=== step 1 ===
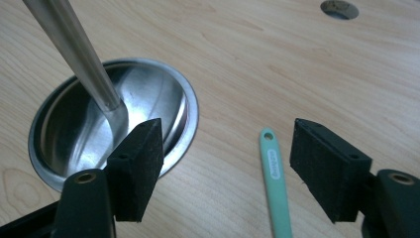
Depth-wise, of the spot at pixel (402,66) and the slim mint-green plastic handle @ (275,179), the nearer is the slim mint-green plastic handle @ (275,179).
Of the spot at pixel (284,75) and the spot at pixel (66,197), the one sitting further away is the spot at pixel (284,75).
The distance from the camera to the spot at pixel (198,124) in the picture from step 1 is 19.2 cm.
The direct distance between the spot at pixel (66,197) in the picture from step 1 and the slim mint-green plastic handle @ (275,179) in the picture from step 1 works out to 13.6 cm.
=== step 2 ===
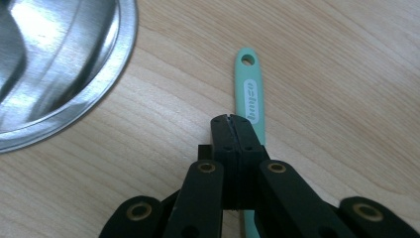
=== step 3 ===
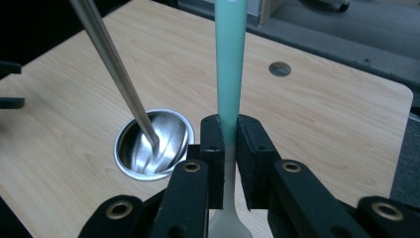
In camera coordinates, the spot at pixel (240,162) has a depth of 9.5 cm.
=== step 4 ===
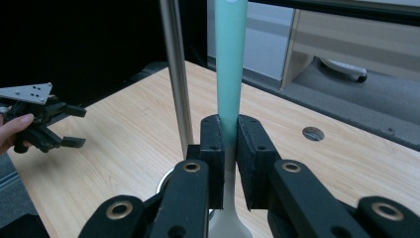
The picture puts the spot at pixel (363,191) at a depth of 39.7 cm.
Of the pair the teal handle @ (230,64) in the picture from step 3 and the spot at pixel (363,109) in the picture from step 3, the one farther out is the spot at pixel (363,109) in the picture from step 3.
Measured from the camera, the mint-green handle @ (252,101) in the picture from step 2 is 11.3 cm away.
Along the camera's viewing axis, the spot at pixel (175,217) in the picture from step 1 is 15.0 cm out.
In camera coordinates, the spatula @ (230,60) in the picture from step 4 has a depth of 8.0 cm.
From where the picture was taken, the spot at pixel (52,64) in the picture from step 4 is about 114.1 cm away.
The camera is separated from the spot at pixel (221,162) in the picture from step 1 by 17.3 cm.
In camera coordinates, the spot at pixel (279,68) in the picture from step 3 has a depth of 48.7 cm.
